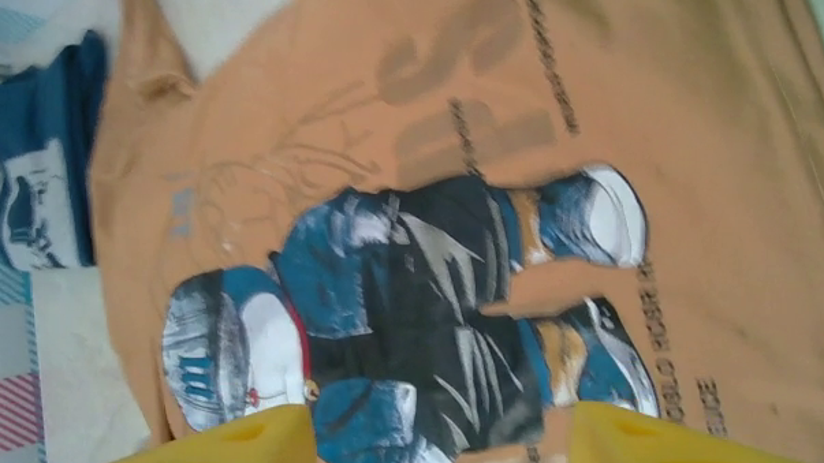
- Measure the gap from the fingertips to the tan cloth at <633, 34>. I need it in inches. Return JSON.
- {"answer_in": 8.6}
